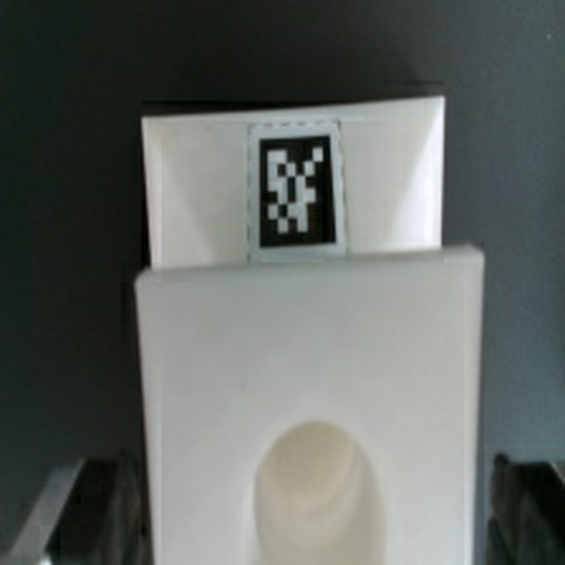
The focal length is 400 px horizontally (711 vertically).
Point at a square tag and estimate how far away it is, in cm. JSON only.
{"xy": [296, 172], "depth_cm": 10.9}
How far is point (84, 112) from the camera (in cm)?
12.2
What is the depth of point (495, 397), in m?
0.136
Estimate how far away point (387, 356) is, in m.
0.066
